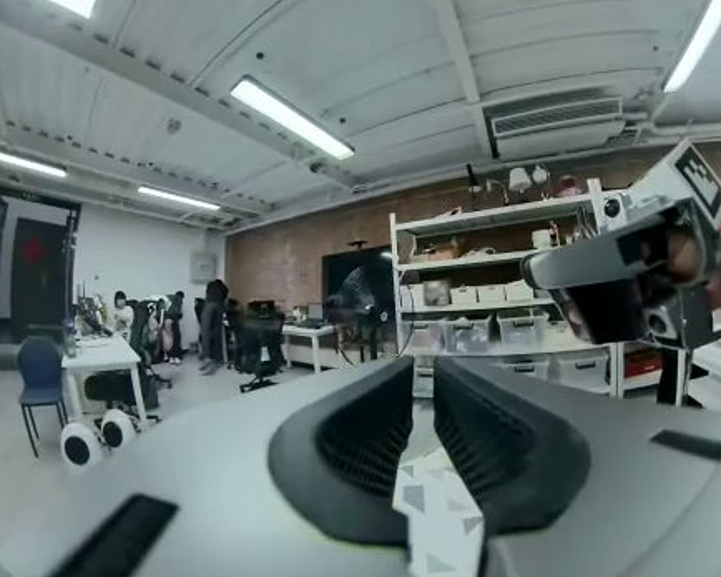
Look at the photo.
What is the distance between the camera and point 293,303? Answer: approximately 4.28 m
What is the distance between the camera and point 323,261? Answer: approximately 3.43 m
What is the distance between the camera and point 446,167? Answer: approximately 2.73 m
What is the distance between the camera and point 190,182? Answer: approximately 3.43 m
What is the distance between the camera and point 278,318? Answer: approximately 2.98 m
